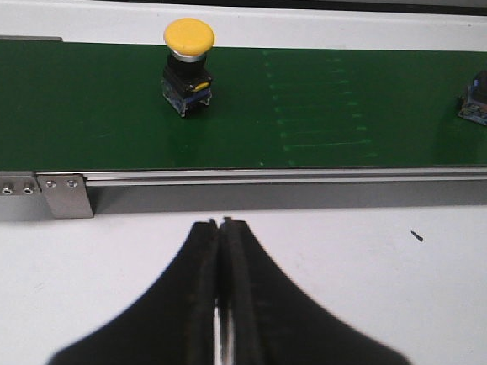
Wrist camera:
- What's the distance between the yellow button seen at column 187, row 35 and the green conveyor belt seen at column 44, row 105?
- approx 13.7 centimeters
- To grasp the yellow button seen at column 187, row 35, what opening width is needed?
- Probably around 3.6 centimeters.
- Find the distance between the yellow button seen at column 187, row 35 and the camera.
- Roughly 31.0 centimeters from the viewpoint.
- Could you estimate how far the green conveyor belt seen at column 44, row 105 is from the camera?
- Approximately 34.9 centimeters.
